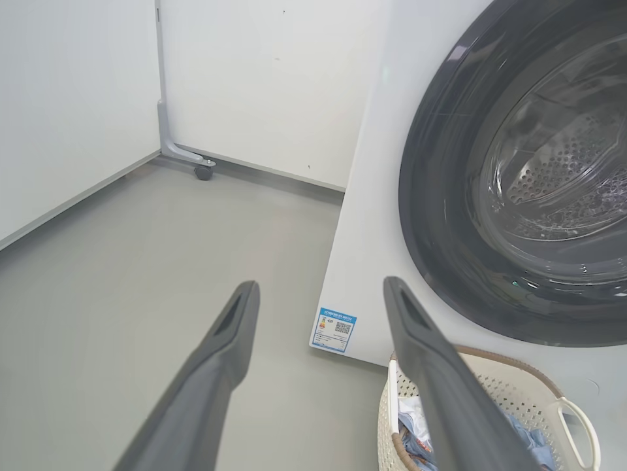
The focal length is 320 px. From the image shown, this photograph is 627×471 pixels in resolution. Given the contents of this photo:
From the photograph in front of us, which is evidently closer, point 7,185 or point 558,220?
point 558,220

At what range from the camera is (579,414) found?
1.453ft

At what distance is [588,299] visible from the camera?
1.381 ft

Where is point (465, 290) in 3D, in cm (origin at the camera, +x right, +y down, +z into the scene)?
(21.5, 7.8, 44.9)

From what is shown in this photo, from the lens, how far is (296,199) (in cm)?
119.5

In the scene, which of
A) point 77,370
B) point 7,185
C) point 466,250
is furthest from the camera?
point 7,185

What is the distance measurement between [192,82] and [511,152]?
994 millimetres

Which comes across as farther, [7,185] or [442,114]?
[7,185]

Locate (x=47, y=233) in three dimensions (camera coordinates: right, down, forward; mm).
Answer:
(-672, -6, 795)

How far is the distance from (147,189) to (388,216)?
898mm

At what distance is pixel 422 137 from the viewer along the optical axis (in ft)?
1.19

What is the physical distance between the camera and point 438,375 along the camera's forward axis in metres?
0.07

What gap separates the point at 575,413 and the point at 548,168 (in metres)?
0.36

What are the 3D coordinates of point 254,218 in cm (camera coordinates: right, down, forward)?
(-18.7, -5.4, 103.1)

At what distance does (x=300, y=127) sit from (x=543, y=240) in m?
0.80

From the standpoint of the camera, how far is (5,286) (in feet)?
2.11

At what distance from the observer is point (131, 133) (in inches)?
38.22

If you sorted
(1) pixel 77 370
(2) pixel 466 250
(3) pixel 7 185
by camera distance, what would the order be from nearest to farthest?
(2) pixel 466 250 < (1) pixel 77 370 < (3) pixel 7 185

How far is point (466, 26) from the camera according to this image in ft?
1.06

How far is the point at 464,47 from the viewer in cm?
31.6

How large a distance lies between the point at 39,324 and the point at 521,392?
0.89 metres

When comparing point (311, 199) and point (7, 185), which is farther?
point (311, 199)

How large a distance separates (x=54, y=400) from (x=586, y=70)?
0.84 m
